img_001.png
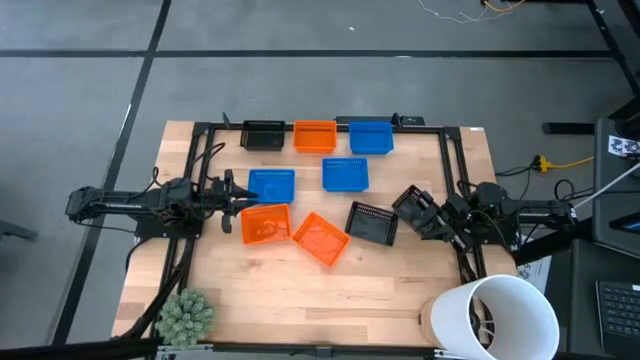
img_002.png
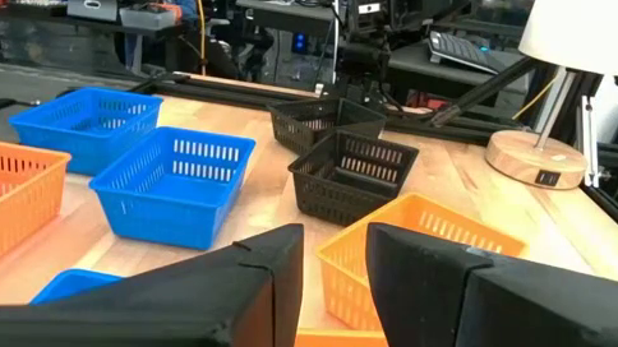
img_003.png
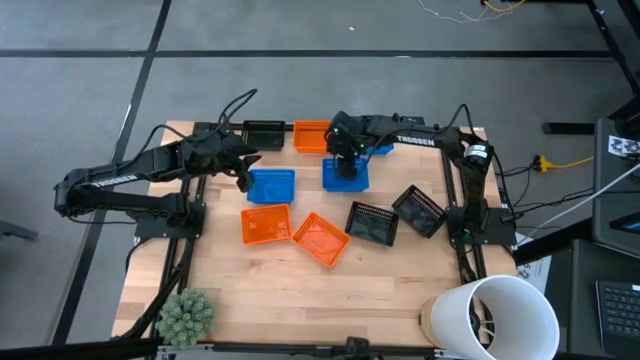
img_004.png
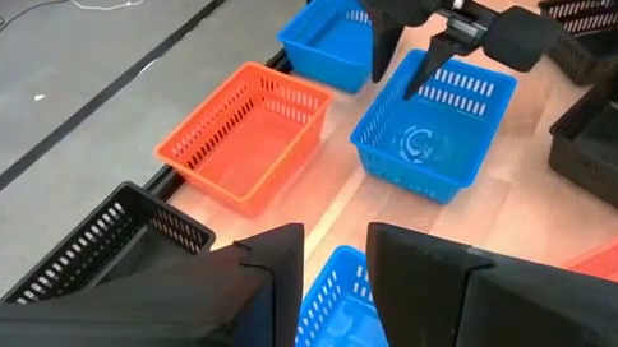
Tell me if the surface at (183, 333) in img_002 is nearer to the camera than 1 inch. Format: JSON {"answer": false}
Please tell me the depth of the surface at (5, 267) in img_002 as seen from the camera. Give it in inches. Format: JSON {"answer_in": 13.5}
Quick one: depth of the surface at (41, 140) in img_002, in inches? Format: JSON {"answer_in": 18.9}
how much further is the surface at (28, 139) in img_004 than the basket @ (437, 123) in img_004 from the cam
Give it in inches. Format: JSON {"answer_in": 42.3}
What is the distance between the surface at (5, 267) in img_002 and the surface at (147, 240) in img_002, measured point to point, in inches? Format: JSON {"answer_in": 4.7}
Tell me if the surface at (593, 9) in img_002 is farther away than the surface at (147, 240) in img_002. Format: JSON {"answer": true}
